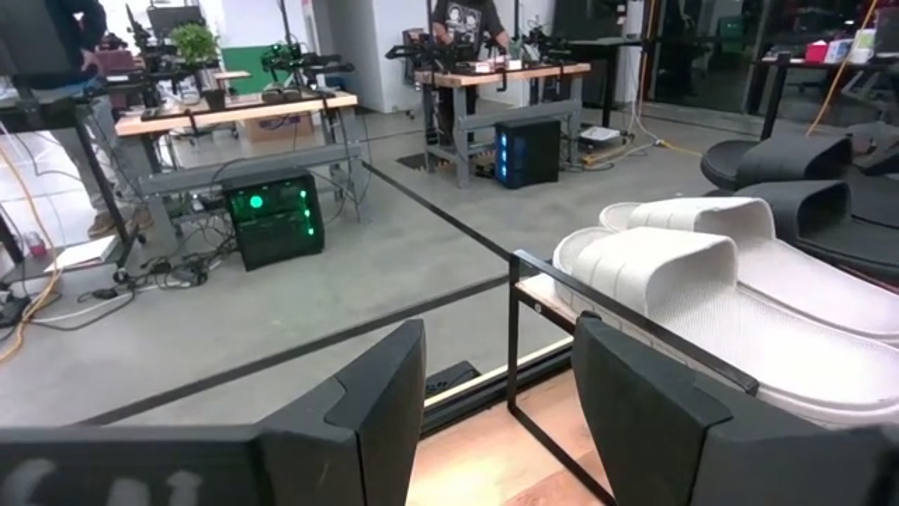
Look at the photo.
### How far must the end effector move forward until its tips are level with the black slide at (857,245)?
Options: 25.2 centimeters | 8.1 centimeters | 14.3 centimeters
25.2 centimeters

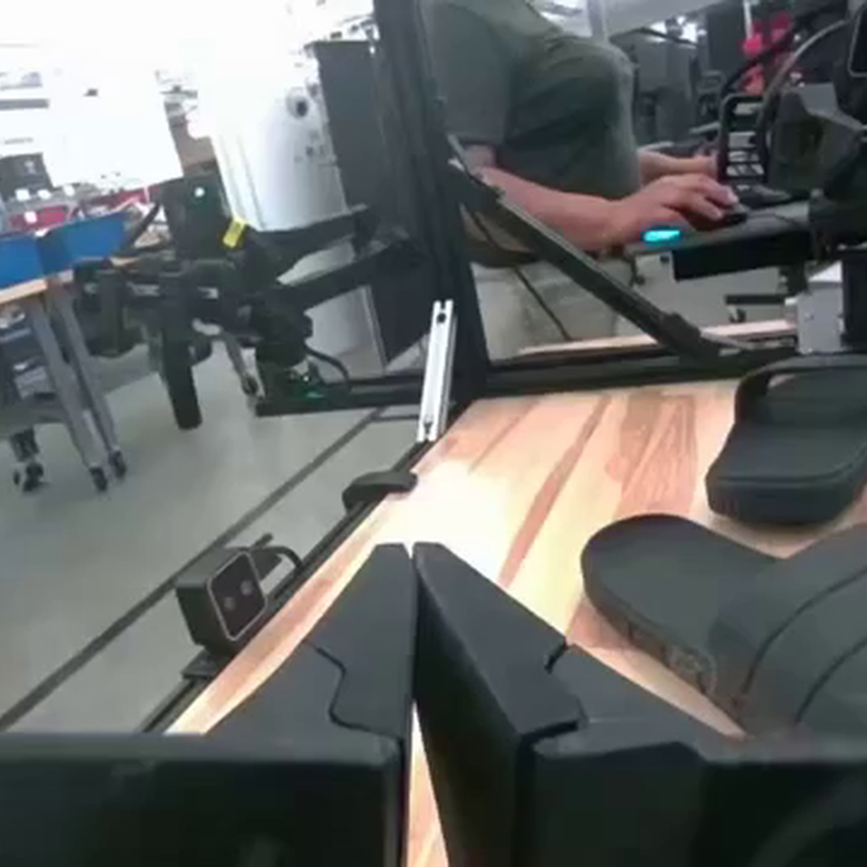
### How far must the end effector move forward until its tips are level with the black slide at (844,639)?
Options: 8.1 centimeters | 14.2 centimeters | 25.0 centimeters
14.2 centimeters

